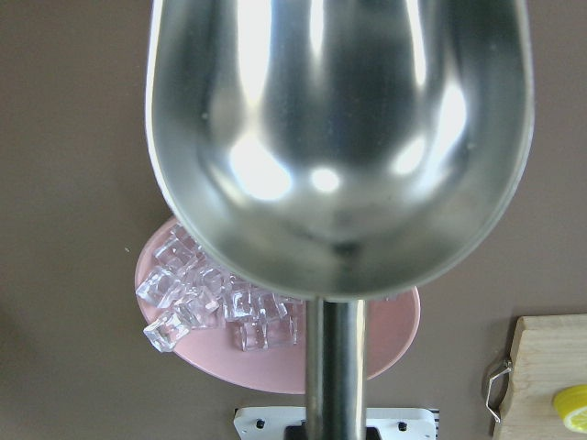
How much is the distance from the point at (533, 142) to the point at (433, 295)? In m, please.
about 0.167 metres
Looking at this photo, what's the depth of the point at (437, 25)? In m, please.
about 0.117 metres
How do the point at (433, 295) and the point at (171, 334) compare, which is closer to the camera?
the point at (171, 334)
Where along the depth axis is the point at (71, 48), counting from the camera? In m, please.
about 0.297 metres
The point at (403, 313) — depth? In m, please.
about 0.305 metres
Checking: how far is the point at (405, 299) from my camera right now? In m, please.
about 0.293 metres
